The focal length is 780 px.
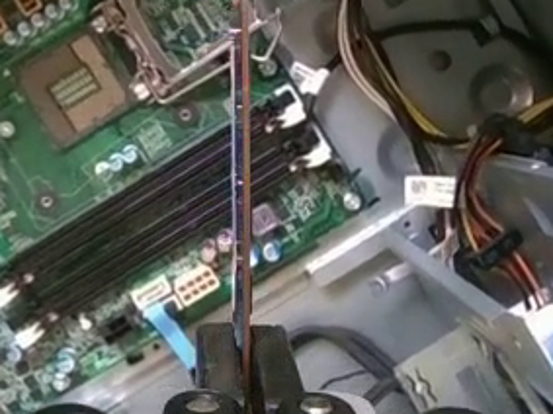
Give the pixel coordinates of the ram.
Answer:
[239,182]

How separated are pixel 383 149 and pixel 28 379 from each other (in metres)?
0.197

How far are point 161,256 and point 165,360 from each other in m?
0.055

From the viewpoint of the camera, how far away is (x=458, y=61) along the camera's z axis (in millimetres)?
367

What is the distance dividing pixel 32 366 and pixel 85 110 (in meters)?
0.121

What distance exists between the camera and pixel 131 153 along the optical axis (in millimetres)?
342

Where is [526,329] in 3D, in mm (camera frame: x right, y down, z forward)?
(68, 33, 228)

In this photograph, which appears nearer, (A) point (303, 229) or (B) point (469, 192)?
(B) point (469, 192)

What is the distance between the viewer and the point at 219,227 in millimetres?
352

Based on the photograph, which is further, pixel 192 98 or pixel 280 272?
pixel 280 272

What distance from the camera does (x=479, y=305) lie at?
24.5 centimetres

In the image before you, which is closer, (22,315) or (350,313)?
(22,315)

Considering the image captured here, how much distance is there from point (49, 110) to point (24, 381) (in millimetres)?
127

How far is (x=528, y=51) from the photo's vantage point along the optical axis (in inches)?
14.43

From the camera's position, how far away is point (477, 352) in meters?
0.333

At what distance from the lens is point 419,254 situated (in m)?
0.313

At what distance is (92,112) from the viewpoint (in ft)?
1.121

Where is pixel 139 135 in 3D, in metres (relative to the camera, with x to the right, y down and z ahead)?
(-0.062, -0.032, 0.346)
